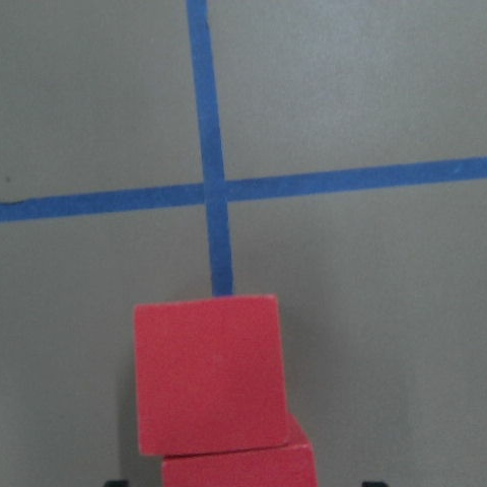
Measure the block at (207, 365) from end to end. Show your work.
True size: about 5.0 cm
Opposite edges: (202, 301), (215, 451)
Apparent size = sqrt((215 - 202)^2 + (451 - 301)^2) = 151 px
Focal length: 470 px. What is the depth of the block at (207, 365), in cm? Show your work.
Distance from the camera = focal length * true size / apparent size = 470 * 5.0 / 151 = 15.6 cm
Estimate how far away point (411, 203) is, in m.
0.211
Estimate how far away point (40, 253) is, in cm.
21.7
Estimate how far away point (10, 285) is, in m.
0.216
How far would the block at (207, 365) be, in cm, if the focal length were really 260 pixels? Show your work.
Distance from the camera = focal length * true size / apparent size = 260 * 5.0 / 151 = 8.6 cm
